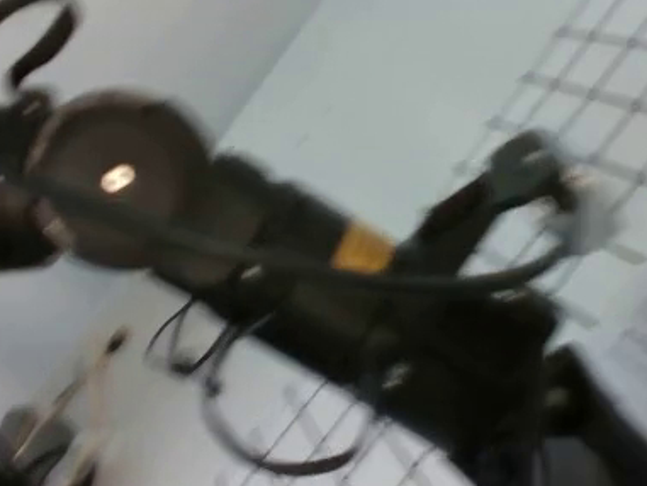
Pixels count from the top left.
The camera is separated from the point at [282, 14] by one hundred twenty-seven centimetres.
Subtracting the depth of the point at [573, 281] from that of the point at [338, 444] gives eleven centimetres.
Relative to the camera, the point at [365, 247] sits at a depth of thirty-seven centimetres.
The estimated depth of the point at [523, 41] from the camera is sixty-nine centimetres.
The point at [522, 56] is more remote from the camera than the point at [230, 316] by thirty-three centimetres.
